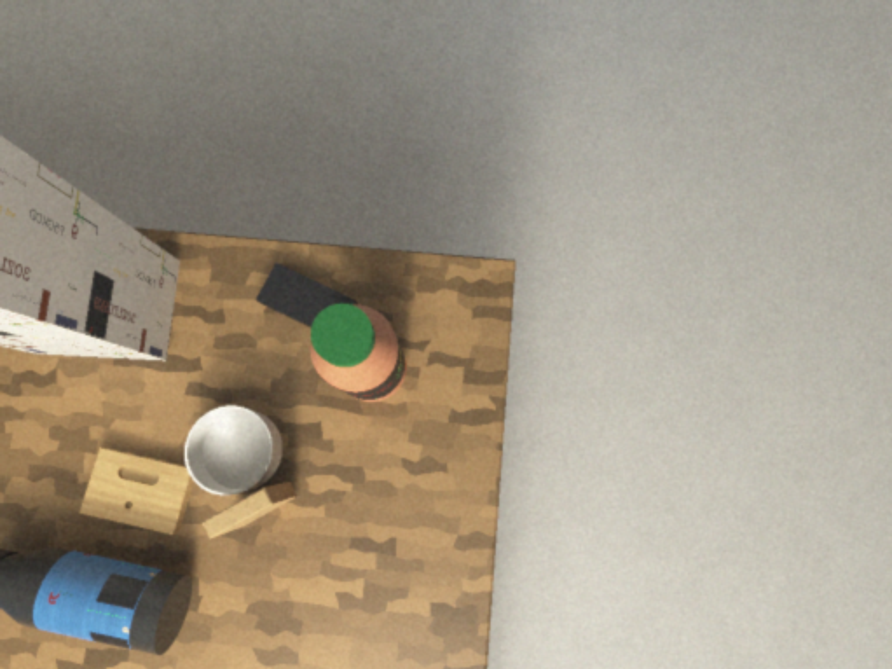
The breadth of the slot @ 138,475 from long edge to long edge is 0.009 meters.
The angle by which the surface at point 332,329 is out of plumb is 90°.
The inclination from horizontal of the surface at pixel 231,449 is 0°.
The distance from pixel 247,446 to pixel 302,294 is 0.107 meters.
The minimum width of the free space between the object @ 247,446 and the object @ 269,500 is 0.007 meters.
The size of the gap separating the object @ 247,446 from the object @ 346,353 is 0.051 meters.
